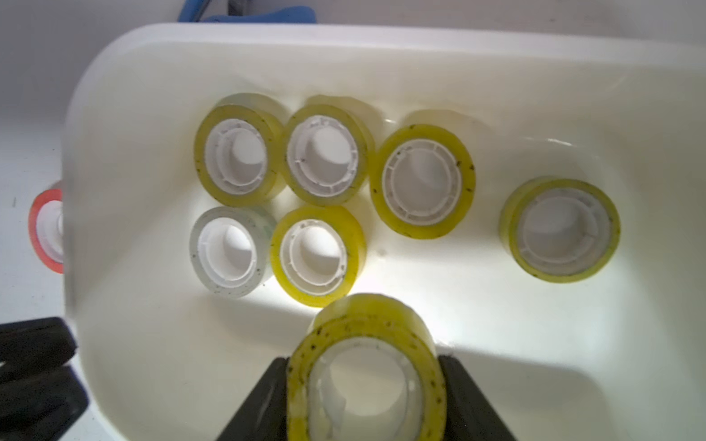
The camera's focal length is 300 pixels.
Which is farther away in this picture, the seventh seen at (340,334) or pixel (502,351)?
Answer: pixel (502,351)
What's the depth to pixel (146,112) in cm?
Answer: roughly 14 centimetres
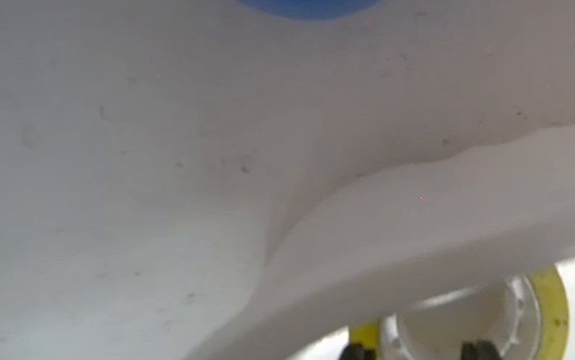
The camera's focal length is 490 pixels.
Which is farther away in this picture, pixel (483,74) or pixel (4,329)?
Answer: pixel (4,329)
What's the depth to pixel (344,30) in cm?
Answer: roughly 11 centimetres
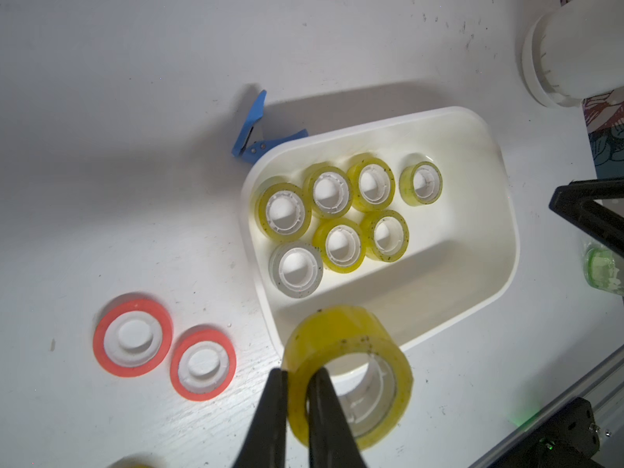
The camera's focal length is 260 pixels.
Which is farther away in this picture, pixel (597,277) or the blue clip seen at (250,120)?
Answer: pixel (597,277)
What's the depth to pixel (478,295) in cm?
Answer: roughly 25 centimetres
